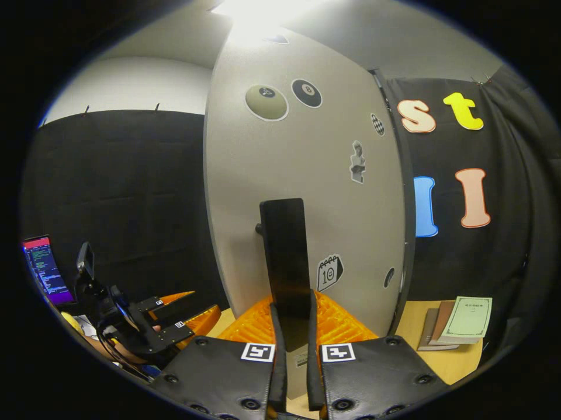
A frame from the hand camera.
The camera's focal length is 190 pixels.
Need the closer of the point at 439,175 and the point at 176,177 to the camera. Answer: point at 176,177
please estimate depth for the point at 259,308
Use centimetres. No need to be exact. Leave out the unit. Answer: 11
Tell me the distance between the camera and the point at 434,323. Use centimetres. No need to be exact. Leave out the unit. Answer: 35
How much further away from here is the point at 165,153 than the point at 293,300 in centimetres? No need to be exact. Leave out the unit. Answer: 25
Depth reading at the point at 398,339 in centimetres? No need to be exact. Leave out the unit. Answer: 6
